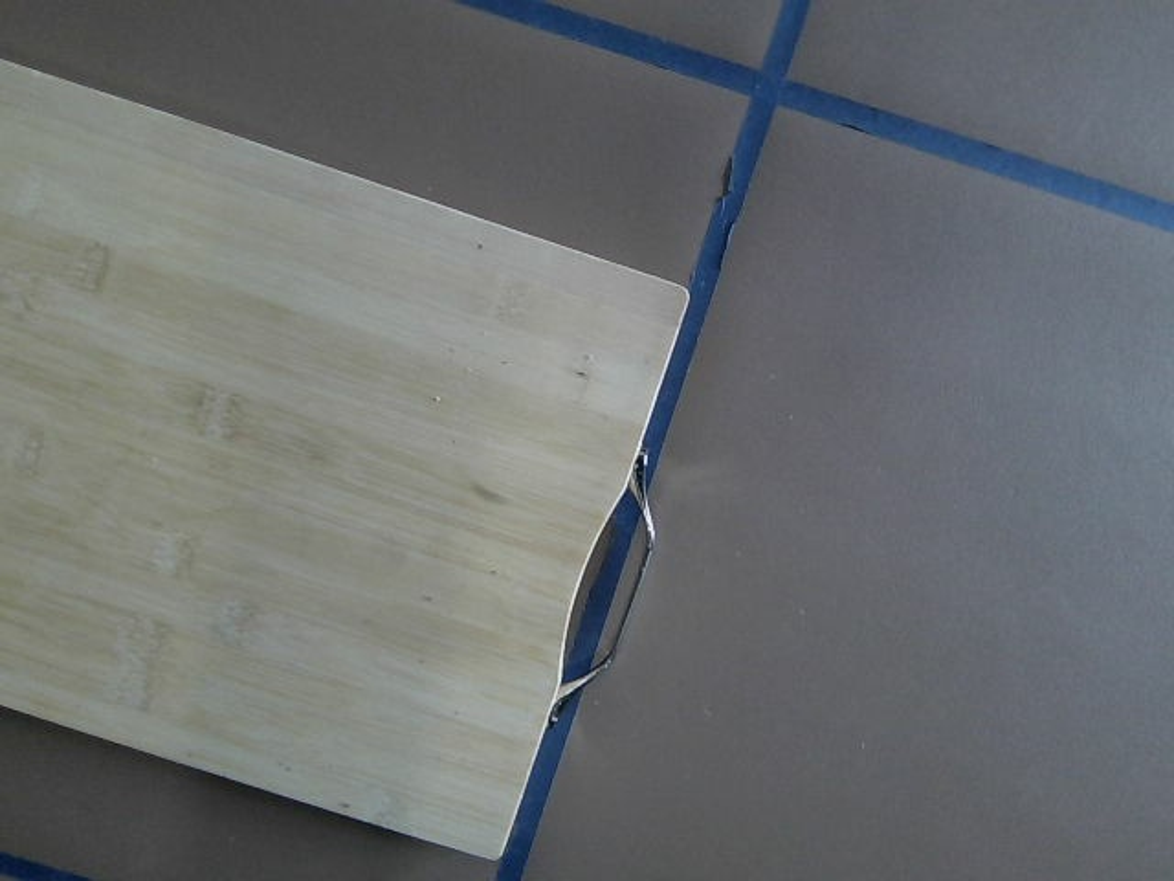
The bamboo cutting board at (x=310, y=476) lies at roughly 33.3 cm from the camera.
